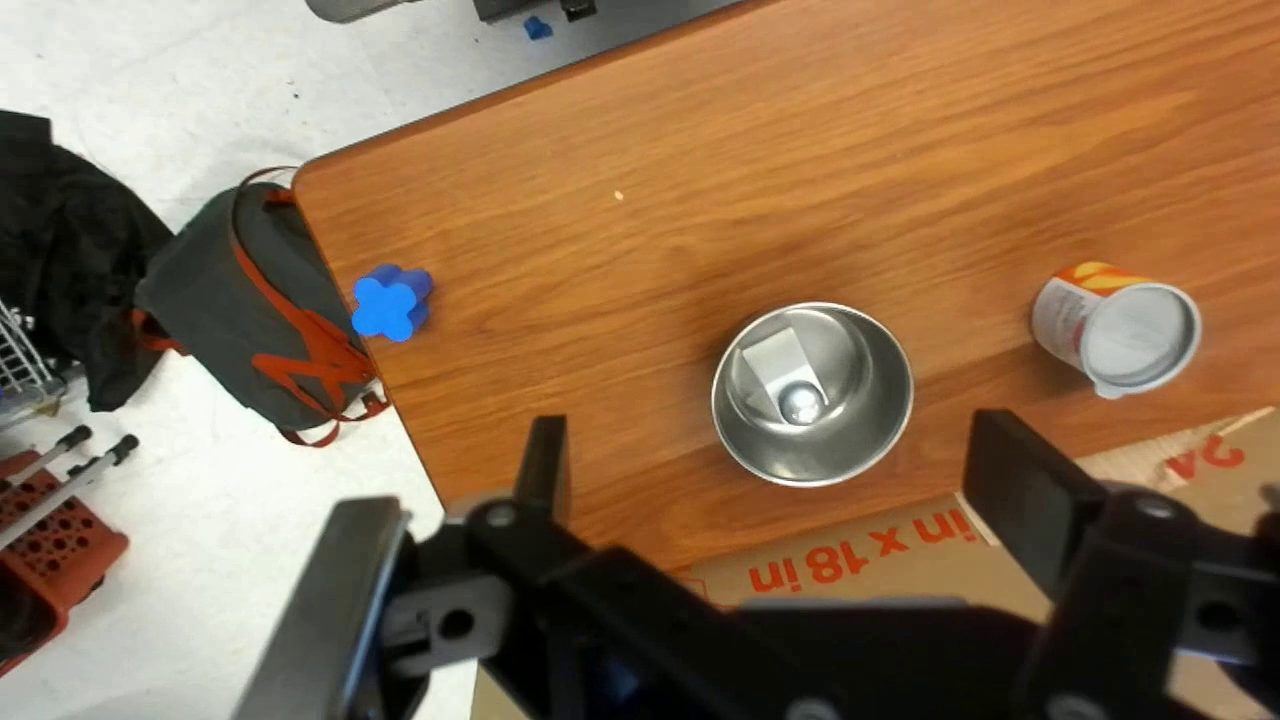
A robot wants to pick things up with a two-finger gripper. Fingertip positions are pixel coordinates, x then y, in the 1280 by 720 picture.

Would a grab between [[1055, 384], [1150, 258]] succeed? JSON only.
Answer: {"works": true}

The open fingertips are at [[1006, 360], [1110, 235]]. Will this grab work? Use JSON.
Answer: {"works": false, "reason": "slips"}

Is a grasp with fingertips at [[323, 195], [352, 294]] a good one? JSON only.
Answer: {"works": false, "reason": "finger_hits_object"}

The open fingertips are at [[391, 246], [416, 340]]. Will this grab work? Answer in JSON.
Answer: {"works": true}

